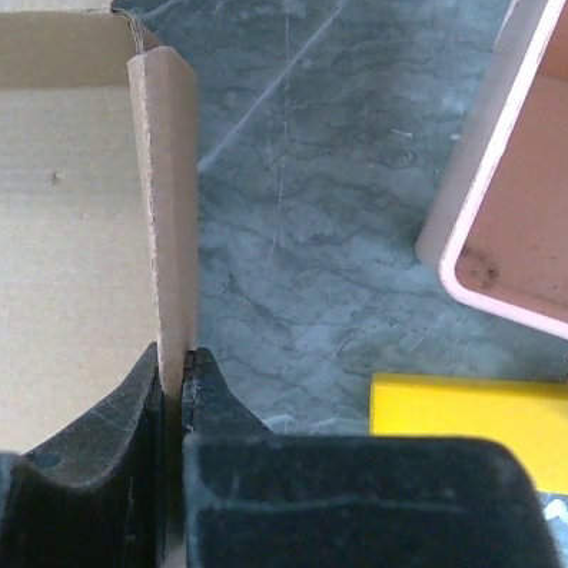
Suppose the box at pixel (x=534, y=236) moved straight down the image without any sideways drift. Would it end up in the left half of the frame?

no

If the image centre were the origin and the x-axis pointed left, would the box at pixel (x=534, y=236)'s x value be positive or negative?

negative

